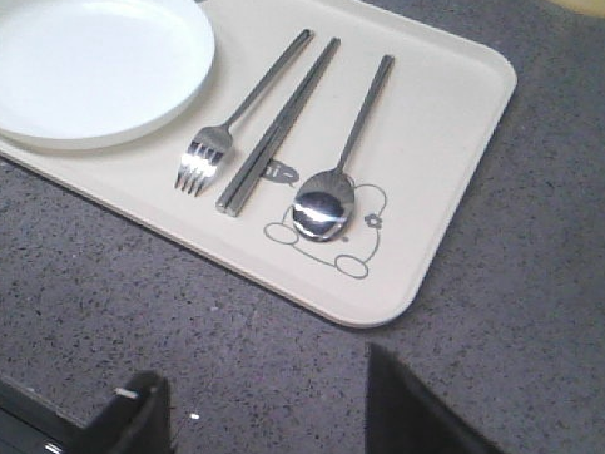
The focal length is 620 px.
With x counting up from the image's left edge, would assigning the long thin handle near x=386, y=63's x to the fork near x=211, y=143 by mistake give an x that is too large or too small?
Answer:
Too large
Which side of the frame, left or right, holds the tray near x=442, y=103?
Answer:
Right
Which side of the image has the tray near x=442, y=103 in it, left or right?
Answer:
Right
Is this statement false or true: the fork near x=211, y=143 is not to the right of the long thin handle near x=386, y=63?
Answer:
True
